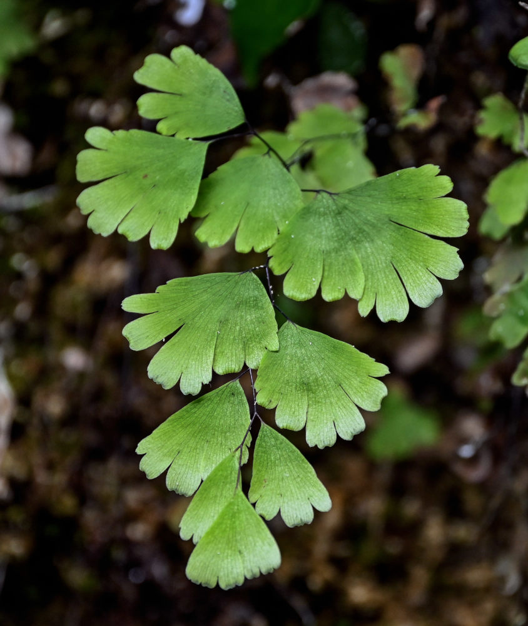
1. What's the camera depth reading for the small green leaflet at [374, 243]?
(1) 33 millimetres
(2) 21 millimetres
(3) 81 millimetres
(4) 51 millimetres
(3) 81 millimetres
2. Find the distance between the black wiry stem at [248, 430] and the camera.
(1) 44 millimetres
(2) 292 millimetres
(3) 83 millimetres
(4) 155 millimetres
(3) 83 millimetres
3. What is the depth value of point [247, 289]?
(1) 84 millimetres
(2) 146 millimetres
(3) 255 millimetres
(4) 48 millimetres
(1) 84 millimetres
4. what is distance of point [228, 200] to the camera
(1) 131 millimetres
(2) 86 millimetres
(2) 86 millimetres
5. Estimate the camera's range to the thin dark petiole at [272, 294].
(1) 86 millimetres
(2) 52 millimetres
(1) 86 millimetres
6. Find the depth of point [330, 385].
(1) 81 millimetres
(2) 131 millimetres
(1) 81 millimetres
